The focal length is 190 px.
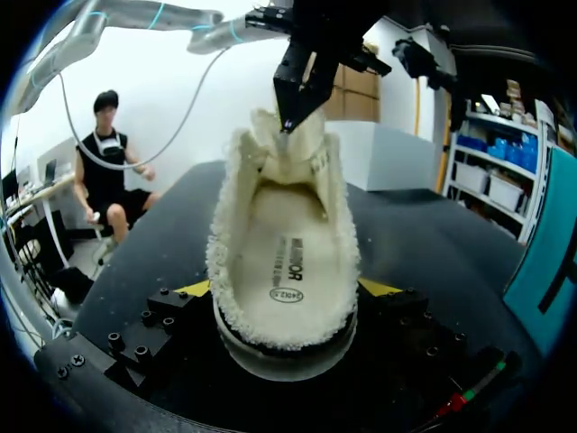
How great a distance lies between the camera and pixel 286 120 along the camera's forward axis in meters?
0.123

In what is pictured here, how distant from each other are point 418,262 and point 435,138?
2158mm

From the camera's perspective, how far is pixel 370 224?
0.234 meters

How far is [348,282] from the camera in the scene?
0.076m

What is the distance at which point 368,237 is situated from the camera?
201mm

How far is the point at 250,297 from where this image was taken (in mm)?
85

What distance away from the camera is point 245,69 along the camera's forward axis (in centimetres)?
116.4

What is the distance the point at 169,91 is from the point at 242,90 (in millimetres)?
611

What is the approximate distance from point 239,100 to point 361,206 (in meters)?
1.401

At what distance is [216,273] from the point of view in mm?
74

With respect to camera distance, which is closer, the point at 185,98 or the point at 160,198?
the point at 160,198

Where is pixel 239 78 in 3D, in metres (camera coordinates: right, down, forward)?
(-0.394, -1.055, 1.192)

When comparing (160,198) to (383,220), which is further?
(160,198)

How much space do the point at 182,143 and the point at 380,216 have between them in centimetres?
154.3

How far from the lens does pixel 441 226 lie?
0.231 metres

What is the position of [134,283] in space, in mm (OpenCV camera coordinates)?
(-126, 57, 110)

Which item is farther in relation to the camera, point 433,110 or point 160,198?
point 433,110

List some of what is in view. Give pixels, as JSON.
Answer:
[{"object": "cream insole", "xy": [287, 262]}]
